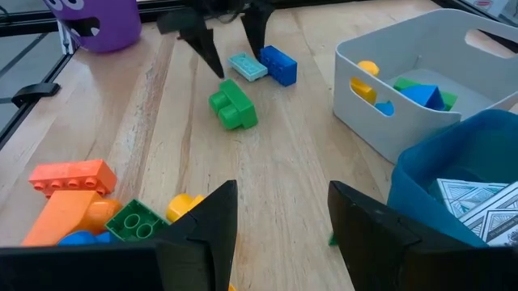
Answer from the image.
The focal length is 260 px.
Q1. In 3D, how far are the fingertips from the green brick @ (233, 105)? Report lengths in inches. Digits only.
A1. 8.2

